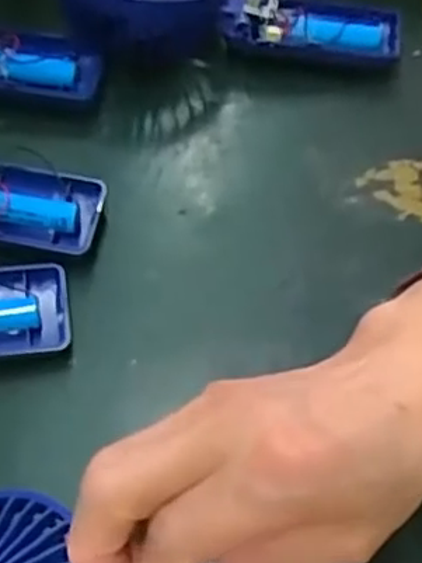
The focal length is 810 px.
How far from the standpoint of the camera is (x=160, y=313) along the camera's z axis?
37.0 centimetres

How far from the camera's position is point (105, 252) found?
1.287ft

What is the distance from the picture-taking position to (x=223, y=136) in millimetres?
434

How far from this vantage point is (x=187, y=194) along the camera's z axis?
0.412 metres

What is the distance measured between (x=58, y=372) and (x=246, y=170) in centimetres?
14.3

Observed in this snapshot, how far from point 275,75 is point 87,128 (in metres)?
0.105

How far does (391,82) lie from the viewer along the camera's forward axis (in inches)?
17.62

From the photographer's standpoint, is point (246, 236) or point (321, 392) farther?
point (246, 236)

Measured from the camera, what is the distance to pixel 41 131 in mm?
448

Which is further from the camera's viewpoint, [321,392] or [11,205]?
[11,205]

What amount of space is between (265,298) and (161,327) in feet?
0.165

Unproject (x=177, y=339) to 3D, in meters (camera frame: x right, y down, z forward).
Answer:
(-0.015, 0.027, 0.364)

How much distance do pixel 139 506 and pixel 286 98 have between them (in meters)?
0.287

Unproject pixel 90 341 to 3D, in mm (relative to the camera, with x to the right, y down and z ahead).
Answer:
(-54, 28, 362)

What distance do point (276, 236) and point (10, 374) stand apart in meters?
0.143

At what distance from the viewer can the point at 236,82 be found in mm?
457

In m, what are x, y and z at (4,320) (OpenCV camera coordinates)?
(-0.091, 0.018, 0.354)

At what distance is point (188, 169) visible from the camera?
42.0 cm

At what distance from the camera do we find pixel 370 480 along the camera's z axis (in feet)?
0.713

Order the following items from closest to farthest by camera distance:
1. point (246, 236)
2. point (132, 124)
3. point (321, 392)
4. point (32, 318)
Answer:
1. point (321, 392)
2. point (32, 318)
3. point (246, 236)
4. point (132, 124)

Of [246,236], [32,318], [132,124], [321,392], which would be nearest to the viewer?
[321,392]

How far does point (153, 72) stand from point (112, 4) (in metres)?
0.046

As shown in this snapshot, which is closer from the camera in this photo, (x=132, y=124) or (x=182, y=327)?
(x=182, y=327)
